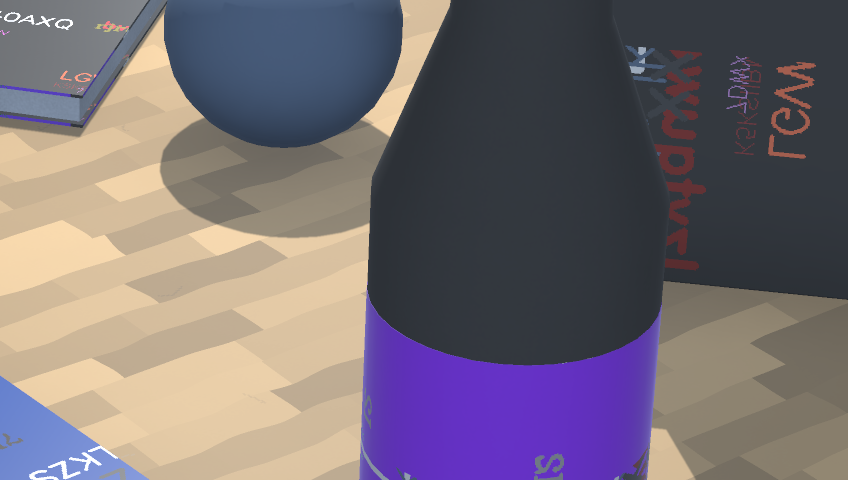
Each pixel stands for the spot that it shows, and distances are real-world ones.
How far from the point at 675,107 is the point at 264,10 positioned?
0.123 meters

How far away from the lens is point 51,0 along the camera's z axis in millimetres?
1070

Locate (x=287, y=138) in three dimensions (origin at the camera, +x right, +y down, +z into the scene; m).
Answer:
(-0.039, -0.029, 0.991)

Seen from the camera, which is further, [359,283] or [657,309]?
[359,283]

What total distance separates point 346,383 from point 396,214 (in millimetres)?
220

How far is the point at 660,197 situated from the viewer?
686mm

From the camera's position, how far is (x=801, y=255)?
0.940 metres

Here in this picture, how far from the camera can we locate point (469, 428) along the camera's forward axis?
2.257 ft

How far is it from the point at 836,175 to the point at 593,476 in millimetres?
251

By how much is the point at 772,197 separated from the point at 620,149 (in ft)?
0.872

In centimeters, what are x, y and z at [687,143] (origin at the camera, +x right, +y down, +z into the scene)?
(7.1, -2.6, 92.9)

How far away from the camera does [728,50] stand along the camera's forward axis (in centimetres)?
91.5

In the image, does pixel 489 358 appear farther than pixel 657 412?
No

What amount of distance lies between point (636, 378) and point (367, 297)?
0.186 ft

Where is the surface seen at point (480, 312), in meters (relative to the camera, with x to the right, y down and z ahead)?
(0.011, 0.014, 0.675)

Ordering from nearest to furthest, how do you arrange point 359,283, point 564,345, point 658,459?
point 564,345
point 658,459
point 359,283

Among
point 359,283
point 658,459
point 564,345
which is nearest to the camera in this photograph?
point 564,345

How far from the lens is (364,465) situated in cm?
71.7

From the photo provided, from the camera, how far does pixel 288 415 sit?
88.0cm

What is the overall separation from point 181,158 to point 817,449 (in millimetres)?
225

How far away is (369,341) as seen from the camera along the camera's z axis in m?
0.703

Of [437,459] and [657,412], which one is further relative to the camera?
[657,412]

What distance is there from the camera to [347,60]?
3.202 feet
